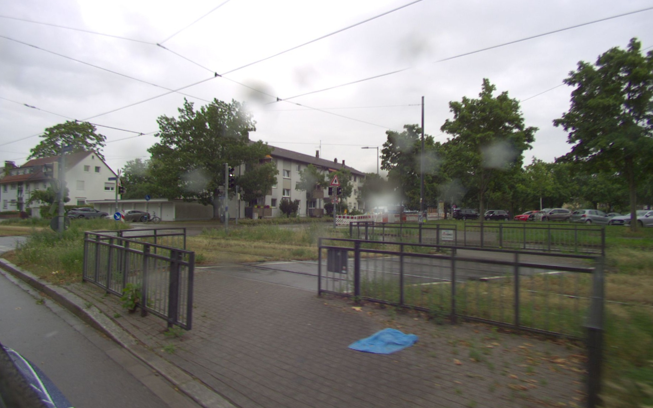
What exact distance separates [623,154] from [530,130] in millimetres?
5080

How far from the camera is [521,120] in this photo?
23.2m

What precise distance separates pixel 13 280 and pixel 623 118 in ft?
79.9

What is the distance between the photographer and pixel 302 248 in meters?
12.8

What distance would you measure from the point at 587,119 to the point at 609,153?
2.31m

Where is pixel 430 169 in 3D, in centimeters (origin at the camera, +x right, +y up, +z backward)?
(969, 311, -3341)

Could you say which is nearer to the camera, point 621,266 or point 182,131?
point 621,266

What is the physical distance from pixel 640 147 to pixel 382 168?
19.6 metres

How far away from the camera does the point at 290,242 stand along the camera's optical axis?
15.0 meters

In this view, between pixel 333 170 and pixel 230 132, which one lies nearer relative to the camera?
pixel 230 132

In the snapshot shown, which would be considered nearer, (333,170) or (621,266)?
(621,266)

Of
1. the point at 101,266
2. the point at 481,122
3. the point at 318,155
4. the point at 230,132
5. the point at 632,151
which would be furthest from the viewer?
the point at 318,155

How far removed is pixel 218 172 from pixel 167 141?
606 cm

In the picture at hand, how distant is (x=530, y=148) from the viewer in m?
23.6

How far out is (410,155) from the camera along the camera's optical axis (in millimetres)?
31675

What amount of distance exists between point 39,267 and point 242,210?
1444 inches

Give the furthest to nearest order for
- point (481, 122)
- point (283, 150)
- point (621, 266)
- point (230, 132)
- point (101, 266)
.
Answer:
1. point (283, 150)
2. point (230, 132)
3. point (481, 122)
4. point (621, 266)
5. point (101, 266)

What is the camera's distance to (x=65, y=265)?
748cm

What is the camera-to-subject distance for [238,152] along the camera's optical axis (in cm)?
3488

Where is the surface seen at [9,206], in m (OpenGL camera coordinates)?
(-56.85, -0.35, -62.68)

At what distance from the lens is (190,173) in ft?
130

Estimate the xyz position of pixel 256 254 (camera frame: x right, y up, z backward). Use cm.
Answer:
(-225, -160, -1143)

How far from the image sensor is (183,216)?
4178cm
